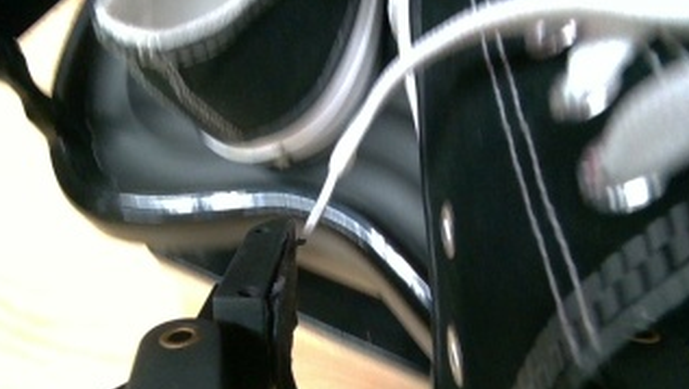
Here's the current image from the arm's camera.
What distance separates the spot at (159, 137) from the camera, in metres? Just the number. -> 0.203
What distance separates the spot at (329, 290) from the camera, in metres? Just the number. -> 0.254
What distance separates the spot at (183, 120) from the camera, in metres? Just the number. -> 0.206
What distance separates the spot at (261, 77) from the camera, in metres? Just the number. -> 0.128
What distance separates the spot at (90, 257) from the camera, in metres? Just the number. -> 0.299
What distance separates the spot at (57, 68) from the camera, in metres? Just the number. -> 0.203
